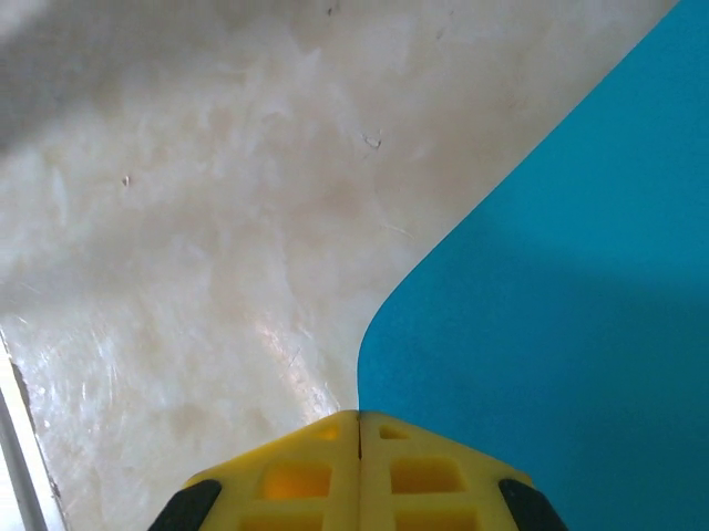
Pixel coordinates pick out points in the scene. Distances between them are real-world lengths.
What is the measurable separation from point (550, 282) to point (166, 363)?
132 millimetres

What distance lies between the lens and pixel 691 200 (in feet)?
0.346

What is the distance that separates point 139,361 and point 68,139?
11.4cm

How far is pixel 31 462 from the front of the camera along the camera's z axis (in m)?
0.173

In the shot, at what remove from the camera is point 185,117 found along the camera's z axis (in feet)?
0.583

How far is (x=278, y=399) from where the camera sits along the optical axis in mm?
142

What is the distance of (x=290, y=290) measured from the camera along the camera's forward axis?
148 millimetres

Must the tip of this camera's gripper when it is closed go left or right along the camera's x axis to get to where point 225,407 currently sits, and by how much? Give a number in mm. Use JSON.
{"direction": "left", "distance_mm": 45}

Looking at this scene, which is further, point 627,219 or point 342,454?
point 627,219

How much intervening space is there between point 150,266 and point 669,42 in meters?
0.184

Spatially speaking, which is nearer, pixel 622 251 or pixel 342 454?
pixel 342 454

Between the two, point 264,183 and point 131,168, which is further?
point 131,168

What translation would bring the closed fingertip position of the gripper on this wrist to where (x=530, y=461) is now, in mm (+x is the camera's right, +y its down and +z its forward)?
(44, 13, 16)

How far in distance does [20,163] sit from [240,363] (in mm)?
160

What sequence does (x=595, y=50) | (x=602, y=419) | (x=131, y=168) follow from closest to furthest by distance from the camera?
1. (x=602, y=419)
2. (x=595, y=50)
3. (x=131, y=168)

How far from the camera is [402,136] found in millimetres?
144

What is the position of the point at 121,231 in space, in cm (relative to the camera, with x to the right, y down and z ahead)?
(-9.6, -1.6, 17.9)

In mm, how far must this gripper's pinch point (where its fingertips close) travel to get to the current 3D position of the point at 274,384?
57

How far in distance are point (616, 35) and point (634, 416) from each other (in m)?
0.107

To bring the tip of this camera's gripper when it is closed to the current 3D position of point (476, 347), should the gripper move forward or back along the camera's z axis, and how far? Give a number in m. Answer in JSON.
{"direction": "forward", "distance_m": 0.024}

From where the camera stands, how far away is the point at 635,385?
0.103 m

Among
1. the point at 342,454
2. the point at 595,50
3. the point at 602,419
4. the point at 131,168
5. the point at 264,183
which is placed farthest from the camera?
the point at 131,168

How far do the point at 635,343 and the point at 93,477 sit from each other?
186 mm

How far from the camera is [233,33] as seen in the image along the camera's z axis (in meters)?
0.177

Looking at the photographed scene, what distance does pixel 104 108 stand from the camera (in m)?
0.195

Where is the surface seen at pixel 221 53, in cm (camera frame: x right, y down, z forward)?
(-5.5, -8.9, 17.7)

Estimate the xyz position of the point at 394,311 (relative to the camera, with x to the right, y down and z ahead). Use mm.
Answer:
(12, 12, 131)
